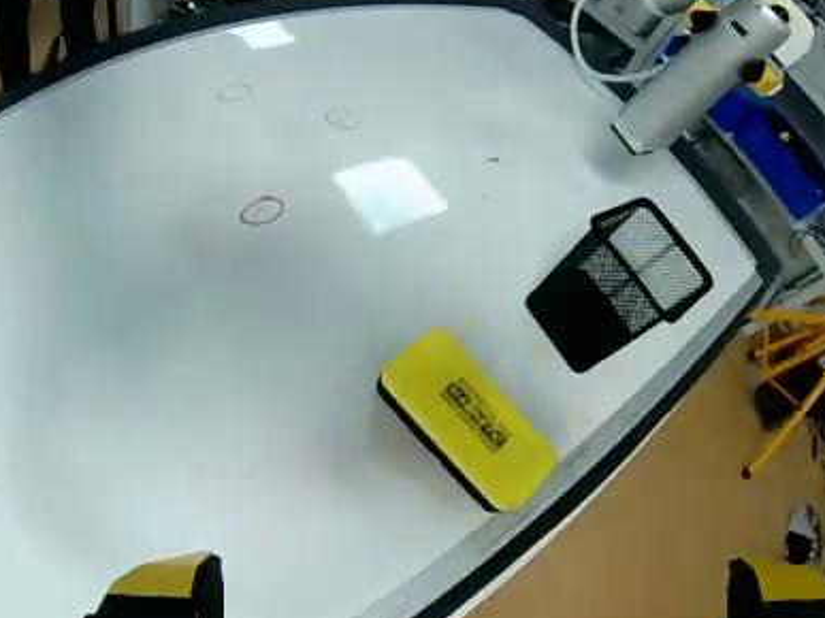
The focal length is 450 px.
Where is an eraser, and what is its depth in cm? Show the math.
Pixel: (465, 418)
Edges: (405, 350), (532, 495)
Size in the image = √((532 − 405)² + (495 − 350)²) = 193 px
Physical size ≈ 11.1 cm
Depth = focal length × physical size ÷ size in the image = 450 × 11.1 ÷ 193 = 25.9 cm
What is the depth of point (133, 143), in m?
0.255
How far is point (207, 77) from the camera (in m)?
0.306
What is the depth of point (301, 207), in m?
0.292
